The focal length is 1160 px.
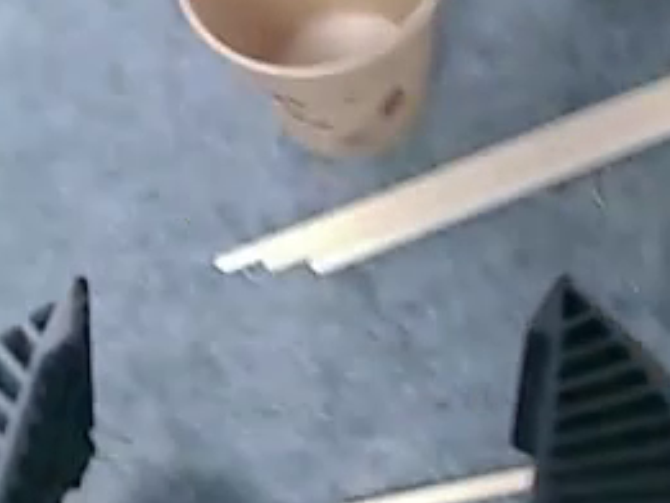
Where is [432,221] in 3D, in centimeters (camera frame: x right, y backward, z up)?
(3.1, -37.6, 1.0)

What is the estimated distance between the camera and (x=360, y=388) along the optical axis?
1.203 feet

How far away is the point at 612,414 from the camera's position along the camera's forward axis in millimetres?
109

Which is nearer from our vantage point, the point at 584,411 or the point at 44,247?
the point at 584,411

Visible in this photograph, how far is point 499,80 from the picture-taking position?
388 mm

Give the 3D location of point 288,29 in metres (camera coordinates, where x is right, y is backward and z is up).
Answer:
(-0.015, -0.397, 0.077)

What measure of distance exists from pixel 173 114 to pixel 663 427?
315 millimetres

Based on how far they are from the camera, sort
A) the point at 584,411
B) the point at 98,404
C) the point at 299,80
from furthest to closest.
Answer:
the point at 98,404, the point at 299,80, the point at 584,411

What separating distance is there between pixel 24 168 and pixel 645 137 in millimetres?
210

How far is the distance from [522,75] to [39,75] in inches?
6.81

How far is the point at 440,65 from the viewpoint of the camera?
0.39 meters

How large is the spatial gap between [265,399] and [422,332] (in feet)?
0.17

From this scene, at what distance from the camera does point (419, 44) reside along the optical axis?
32.3 centimetres

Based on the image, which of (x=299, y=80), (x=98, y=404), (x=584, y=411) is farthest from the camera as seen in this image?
(x=98, y=404)

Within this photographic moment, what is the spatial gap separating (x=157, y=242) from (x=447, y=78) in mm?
112

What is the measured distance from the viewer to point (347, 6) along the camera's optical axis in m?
0.40

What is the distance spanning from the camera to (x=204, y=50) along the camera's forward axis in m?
0.41

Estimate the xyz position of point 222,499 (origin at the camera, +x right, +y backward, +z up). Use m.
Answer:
(-0.035, -0.363, -0.075)

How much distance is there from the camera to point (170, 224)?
0.39 metres

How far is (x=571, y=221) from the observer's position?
370 millimetres

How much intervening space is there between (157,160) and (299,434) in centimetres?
10.6
